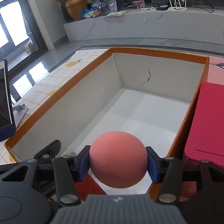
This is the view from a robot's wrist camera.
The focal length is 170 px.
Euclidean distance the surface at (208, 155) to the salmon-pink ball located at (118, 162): 9cm
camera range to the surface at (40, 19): 205cm
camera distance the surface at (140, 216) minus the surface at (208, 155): -8cm
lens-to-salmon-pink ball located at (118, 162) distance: 11cm
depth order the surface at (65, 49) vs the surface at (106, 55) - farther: The surface at (65, 49)
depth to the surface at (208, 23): 120cm
